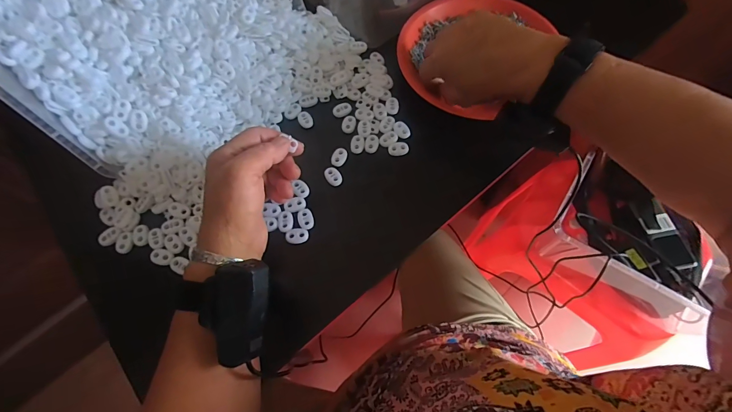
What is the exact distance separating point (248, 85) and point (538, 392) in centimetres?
38.6

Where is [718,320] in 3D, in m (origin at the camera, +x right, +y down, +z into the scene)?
(0.229, 0.074, 0.226)

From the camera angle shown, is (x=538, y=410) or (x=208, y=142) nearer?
(x=538, y=410)

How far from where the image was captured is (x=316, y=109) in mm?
419

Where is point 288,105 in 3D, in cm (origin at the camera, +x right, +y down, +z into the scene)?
(-9.1, -11.9, 41.0)

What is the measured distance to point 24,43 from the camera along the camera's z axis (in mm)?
319

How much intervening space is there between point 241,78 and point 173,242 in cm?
18.9

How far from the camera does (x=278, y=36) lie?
1.309 ft

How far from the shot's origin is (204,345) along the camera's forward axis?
0.817 feet

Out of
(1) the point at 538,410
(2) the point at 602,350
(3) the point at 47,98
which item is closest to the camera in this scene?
(1) the point at 538,410

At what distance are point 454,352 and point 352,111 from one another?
0.949 ft

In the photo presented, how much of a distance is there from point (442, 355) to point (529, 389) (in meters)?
0.140

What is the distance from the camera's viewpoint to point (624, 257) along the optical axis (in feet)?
1.587

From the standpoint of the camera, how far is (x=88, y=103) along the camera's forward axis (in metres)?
0.342

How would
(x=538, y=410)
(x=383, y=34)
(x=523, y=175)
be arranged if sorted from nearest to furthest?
(x=538, y=410), (x=383, y=34), (x=523, y=175)

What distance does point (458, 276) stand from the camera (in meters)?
0.576

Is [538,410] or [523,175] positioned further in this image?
[523,175]

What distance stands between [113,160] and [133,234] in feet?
0.261

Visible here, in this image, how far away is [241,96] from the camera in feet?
1.291

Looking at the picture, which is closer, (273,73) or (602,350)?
(273,73)

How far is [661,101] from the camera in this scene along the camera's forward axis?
10.32 inches

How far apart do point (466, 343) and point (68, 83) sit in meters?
0.481

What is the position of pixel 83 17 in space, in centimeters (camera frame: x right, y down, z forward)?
(-27.9, -18.6, 34.4)
